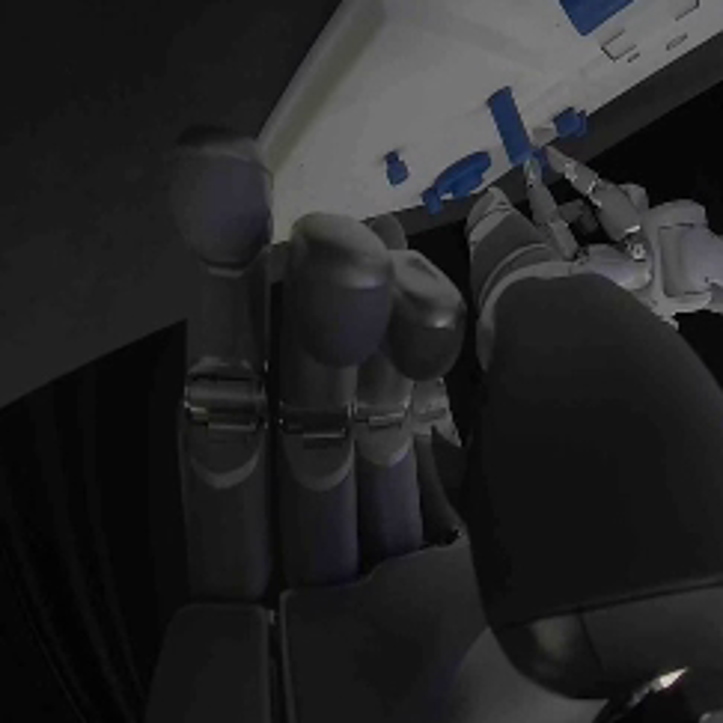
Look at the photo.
I'm trying to tell which is farther from the camera, the spot at (608, 37) or the spot at (548, 114).

the spot at (548, 114)

farther from camera: the spot at (450, 132) than the spot at (379, 99)?

yep

How far does the spot at (379, 99) sit from the spot at (162, 43) (inches)?

roughly 3.9 inches

depth from camera for the spot at (162, 43)
Report lengths in inches.

roughly 3.9 inches

How far off is the spot at (254, 90) from whoever took this picture (inches)?

roughly 5.4 inches

Give me the range from the camera to the spot at (409, 150). Report lengths in inches.

roughly 9.4 inches

